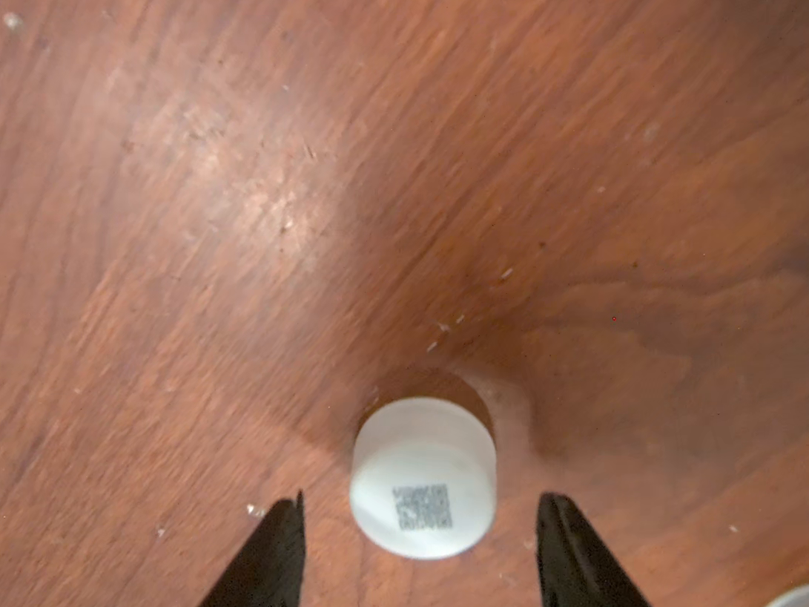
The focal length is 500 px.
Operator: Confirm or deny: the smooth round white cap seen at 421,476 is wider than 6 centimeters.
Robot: No
